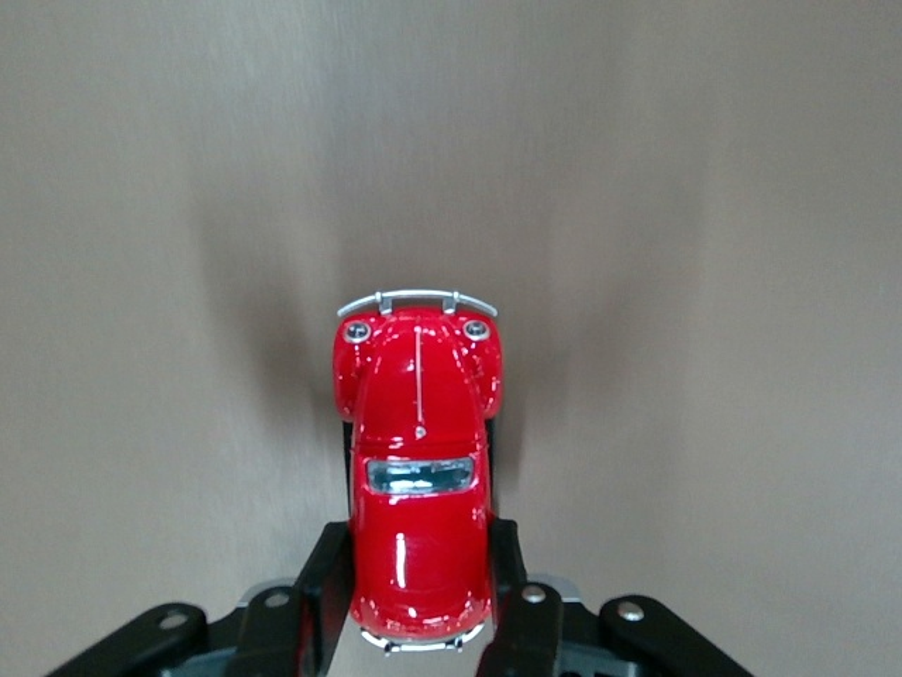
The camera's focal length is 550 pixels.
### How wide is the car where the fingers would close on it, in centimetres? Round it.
The true width of the car is 4 cm.

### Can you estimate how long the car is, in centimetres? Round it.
Measured end to end, the car is approximately 9 cm.

